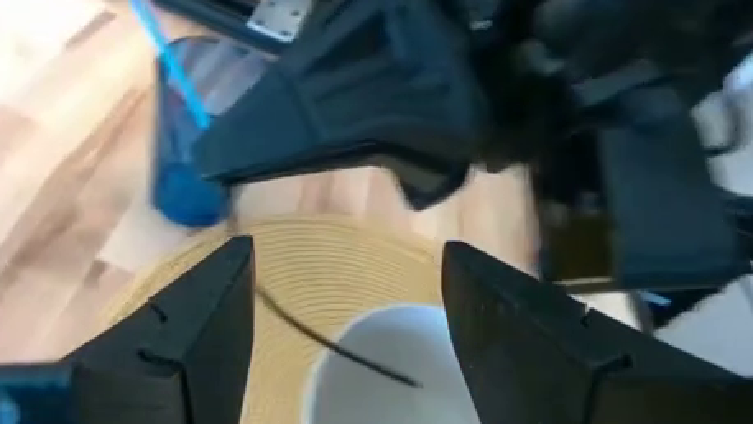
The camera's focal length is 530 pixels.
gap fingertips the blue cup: 11.2 inches
